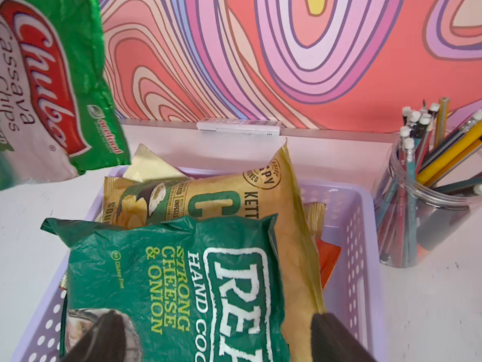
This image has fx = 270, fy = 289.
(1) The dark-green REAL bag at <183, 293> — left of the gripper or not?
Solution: Yes
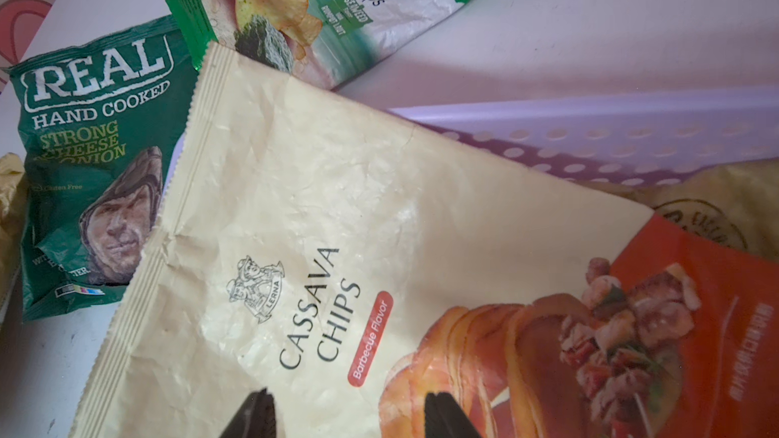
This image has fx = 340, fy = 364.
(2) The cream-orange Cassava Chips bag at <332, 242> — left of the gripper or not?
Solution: Yes
